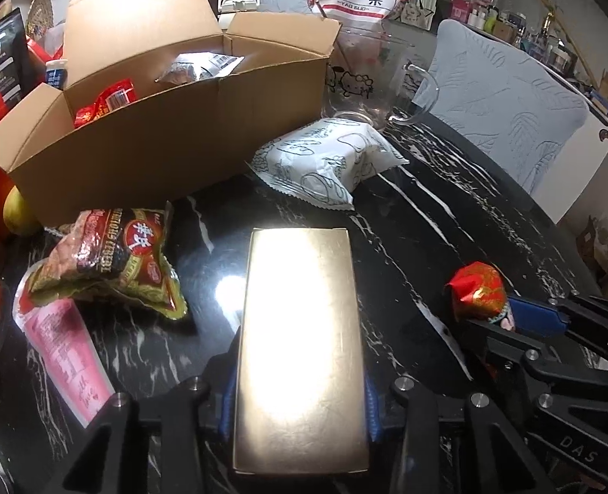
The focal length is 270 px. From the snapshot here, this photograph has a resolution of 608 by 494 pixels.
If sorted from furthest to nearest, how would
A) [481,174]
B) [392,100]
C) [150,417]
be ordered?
1. [481,174]
2. [392,100]
3. [150,417]

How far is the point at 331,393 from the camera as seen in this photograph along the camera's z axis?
7.7cm

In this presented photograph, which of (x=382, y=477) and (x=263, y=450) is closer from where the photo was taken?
(x=263, y=450)

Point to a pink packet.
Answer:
(65, 344)

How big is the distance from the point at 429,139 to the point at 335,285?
10.41 inches

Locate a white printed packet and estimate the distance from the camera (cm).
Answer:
(324,163), 14.6 cm

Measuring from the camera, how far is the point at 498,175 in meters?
0.253

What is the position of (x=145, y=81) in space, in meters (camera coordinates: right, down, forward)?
(-0.209, -0.227, 0.255)

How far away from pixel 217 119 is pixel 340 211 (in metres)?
0.104

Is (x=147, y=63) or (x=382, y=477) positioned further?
(x=147, y=63)

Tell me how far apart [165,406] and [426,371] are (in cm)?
12.3

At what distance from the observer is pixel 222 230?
0.166 meters

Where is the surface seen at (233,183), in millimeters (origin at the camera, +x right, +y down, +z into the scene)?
(-53, -49, 194)

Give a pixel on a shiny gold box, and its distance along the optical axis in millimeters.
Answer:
(300, 344), 87 millimeters

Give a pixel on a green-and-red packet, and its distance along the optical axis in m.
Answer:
(117,258), 0.106 m

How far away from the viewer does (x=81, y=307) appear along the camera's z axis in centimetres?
12.0

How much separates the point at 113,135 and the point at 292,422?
0.163 m

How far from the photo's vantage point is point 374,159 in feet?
0.566

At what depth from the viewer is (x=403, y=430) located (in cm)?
5.7

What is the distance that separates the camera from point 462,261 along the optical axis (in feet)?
0.542

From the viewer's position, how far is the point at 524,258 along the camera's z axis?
17.5 cm

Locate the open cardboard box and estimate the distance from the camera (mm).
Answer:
[160, 146], 137 mm
